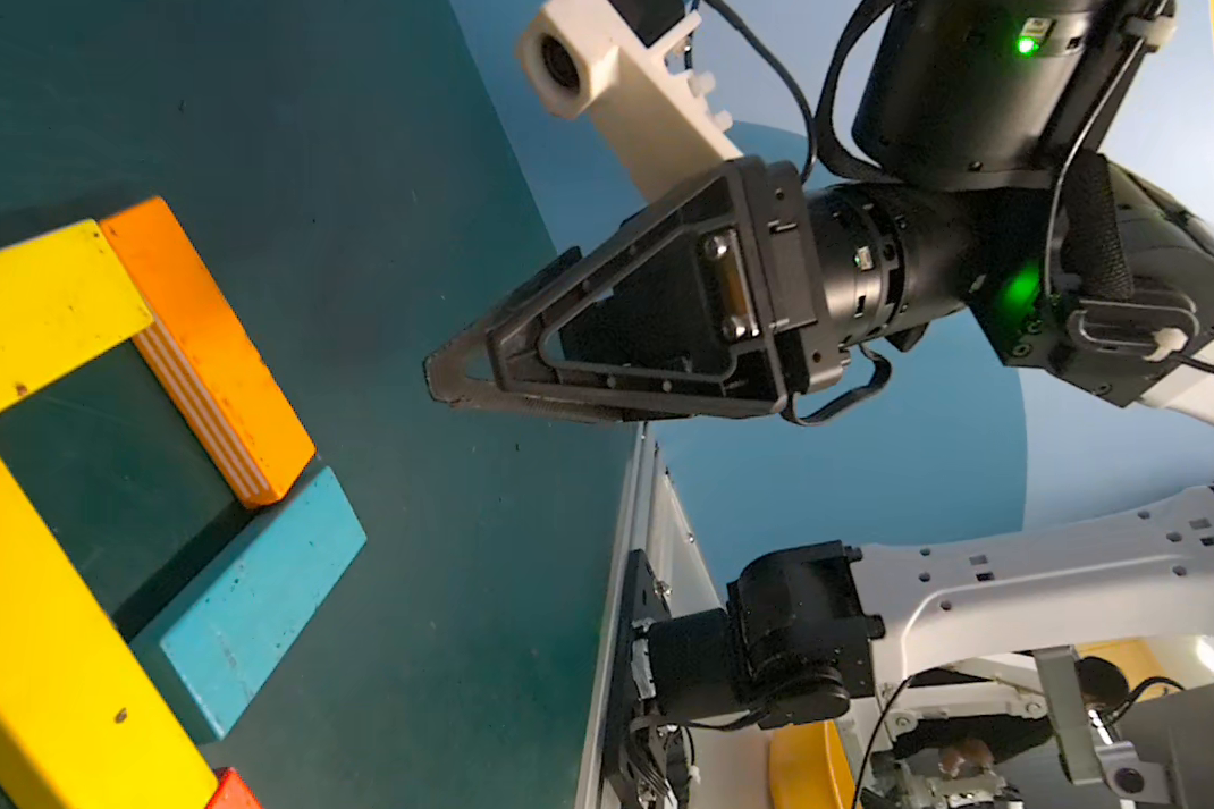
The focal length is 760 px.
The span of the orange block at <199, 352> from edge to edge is 27 mm.
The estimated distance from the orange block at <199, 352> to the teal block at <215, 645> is 73 mm.
